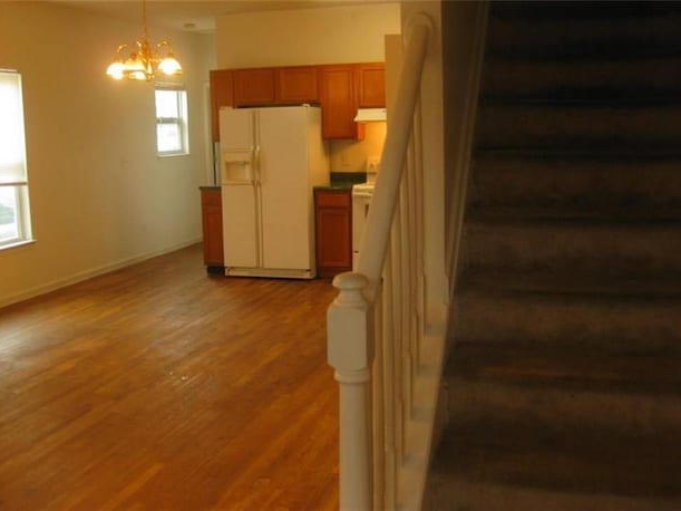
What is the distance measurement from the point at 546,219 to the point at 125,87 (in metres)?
6.56

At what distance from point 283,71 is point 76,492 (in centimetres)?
525

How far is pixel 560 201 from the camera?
2.76 meters

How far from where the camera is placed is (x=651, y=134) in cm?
292

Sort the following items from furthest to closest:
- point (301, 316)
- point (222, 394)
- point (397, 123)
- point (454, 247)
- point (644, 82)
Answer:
point (301, 316)
point (222, 394)
point (644, 82)
point (454, 247)
point (397, 123)

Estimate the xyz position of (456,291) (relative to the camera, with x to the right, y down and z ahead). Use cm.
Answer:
(37, 11, 241)

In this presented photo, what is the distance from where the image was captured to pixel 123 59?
806 cm

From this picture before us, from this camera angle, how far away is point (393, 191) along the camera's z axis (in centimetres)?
184

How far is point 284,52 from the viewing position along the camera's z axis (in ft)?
25.3

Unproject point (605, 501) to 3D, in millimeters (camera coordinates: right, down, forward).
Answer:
(658, 610, 1894)

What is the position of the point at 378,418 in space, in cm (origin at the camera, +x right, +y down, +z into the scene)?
(9, 39, 181)

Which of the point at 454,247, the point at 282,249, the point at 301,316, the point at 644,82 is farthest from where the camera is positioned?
the point at 282,249

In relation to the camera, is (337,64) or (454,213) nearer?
(454,213)

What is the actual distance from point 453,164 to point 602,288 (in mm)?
641

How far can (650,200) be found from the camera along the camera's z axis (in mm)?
2714

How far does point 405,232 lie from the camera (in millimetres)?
2058

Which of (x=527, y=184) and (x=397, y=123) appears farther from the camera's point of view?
(x=527, y=184)

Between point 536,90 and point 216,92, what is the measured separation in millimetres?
5133

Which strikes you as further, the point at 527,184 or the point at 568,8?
the point at 568,8

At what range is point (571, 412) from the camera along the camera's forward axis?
2.14 m

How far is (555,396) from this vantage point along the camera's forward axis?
2.13 metres

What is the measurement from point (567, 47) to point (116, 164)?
5827mm

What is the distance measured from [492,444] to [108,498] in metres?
1.69
